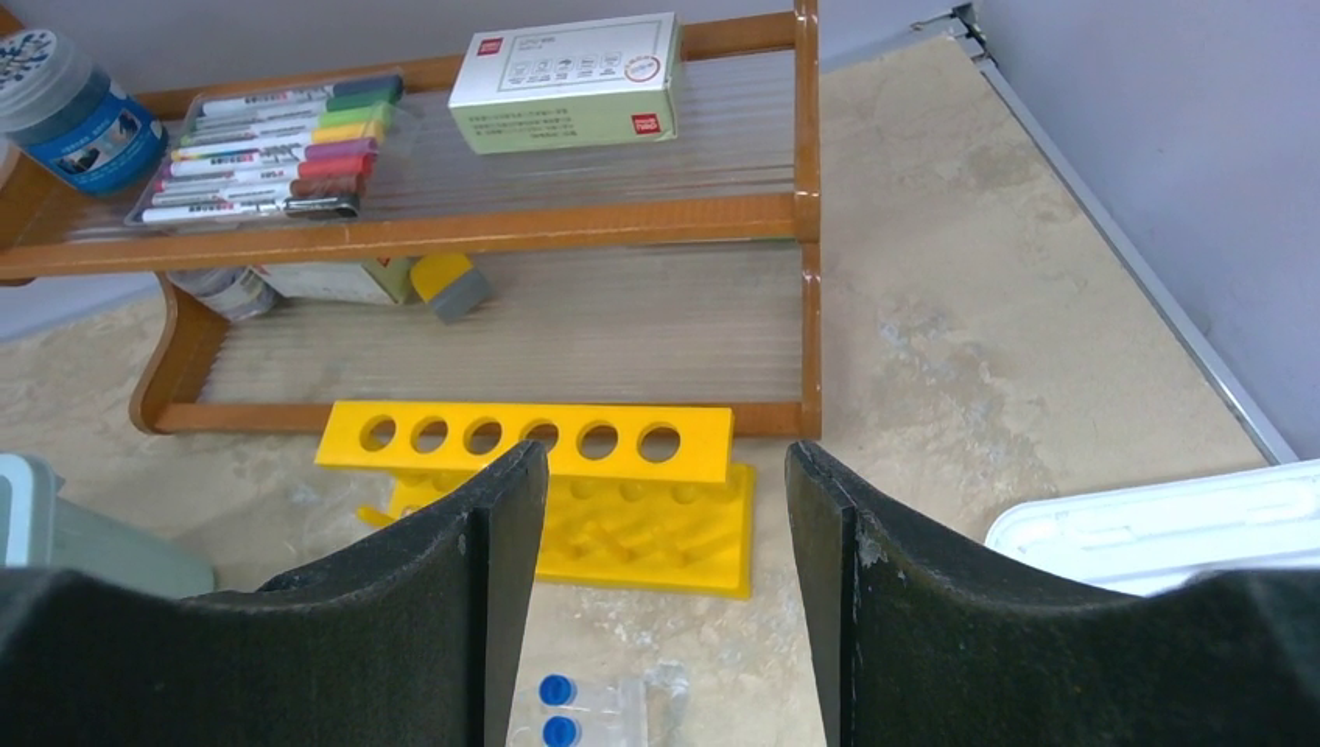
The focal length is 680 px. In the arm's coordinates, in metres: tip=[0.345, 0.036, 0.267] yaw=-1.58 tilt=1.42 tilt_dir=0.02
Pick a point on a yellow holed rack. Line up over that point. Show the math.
Yellow holed rack: pixel (648, 520)
Spot straight below the gripper: (770, 641)
Error right in the picture ≈ -0.064 m
Error up in the picture ≈ 0.067 m
Picture right, in the arm's axes = (cos(yaw), sin(yaw)) = (cos(-1.58), sin(-1.58)) = (-0.009, -1.000)
Picture up, in the arm's axes = (-sin(yaw), cos(yaw)) = (1.000, -0.009)
Move = error right × picture right + error up × picture up = -0.064 × (-0.009, -1.000) + 0.067 × (1.000, -0.009) = (0.068, 0.063) m
Goal = tip + move = (0.345, 0.036) + (0.068, 0.063) = (0.413, 0.099) m
Distance to move = √(0.068² + 0.063²) = 0.093 m
Already lined up (within 0.02 m)? 0.093 ≥ 0.02, so no
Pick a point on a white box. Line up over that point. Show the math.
White box: pixel (561, 86)
Spot straight below the gripper: (770, 641)
Error right in the picture ≈ -0.064 m
Error up in the picture ≈ 0.221 m
Picture right, in the arm's axes = (cos(yaw), sin(yaw)) = (cos(-1.58), sin(-1.58)) = (-0.009, -1.000)
Picture up, in the arm's axes = (-sin(yaw), cos(yaw)) = (1.000, -0.009)
Move = error right × picture right + error up × picture up = -0.064 × (-0.009, -1.000) + 0.221 × (1.000, -0.009) = (0.222, 0.062) m
Goal = tip + move = (0.345, 0.036) + (0.222, 0.062) = (0.567, 0.098) m
Distance to move = √(0.222² + 0.062²) = 0.230 m
Already lined up (within 0.02 m)? 0.230 ≥ 0.02, so no
